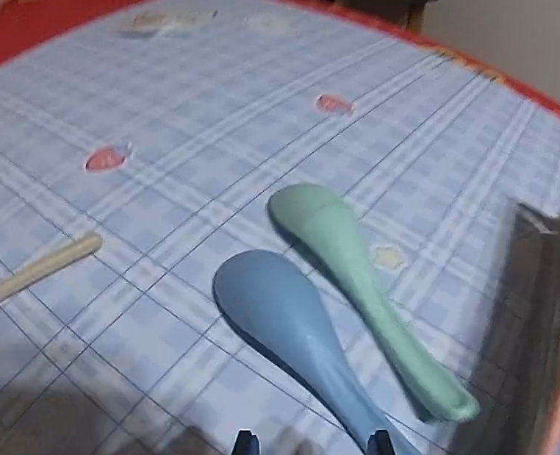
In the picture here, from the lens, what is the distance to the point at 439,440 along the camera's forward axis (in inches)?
6.03

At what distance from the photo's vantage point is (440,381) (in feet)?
0.52

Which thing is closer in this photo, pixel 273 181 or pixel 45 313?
pixel 45 313

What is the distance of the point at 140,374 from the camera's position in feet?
0.54

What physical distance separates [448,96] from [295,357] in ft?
0.94

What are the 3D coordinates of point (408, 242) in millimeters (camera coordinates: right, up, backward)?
(66, -6, -229)

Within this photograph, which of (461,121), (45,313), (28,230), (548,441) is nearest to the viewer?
(548,441)

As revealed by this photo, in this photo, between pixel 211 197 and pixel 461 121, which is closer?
pixel 211 197

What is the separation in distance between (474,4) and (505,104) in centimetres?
83.1

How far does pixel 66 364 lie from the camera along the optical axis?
0.545 feet

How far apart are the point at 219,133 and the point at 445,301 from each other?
0.561 ft

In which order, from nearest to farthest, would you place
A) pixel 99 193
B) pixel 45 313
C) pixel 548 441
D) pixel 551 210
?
pixel 548 441 < pixel 45 313 < pixel 99 193 < pixel 551 210

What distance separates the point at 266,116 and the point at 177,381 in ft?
0.64

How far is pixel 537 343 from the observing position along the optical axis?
17.1cm

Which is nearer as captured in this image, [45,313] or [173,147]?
[45,313]

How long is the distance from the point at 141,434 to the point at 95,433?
0.060 feet

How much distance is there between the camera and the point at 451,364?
0.585 feet

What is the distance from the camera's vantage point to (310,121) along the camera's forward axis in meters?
0.30

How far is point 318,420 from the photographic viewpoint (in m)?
0.16

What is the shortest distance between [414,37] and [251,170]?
12.56 inches

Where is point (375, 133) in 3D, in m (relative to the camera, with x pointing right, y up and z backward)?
(0.063, 0.065, -0.299)

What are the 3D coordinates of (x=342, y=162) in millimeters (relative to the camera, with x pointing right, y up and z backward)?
(37, 40, -272)

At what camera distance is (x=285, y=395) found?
164 millimetres
